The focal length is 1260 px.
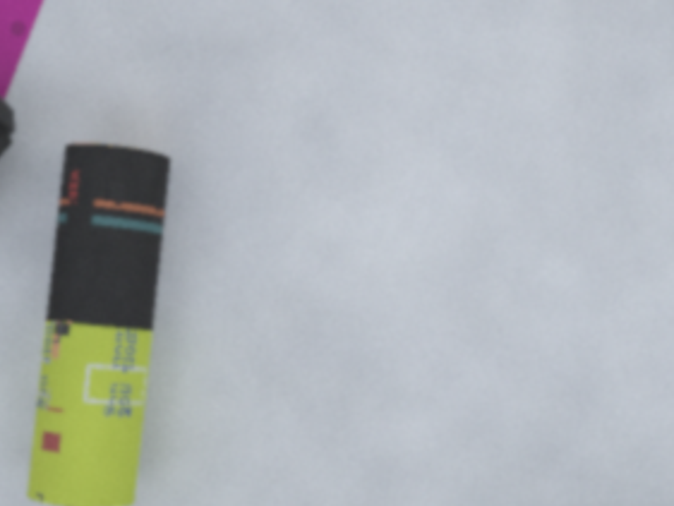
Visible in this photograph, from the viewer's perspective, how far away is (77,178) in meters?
0.245

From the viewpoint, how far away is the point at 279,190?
262 mm

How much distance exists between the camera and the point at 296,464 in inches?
10.17

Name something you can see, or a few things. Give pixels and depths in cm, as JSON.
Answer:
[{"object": "battery", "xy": [99, 327], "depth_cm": 24.2}]

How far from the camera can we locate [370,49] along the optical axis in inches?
10.36

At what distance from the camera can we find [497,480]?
0.839ft

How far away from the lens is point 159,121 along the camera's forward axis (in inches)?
10.42

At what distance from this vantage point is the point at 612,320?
0.842ft
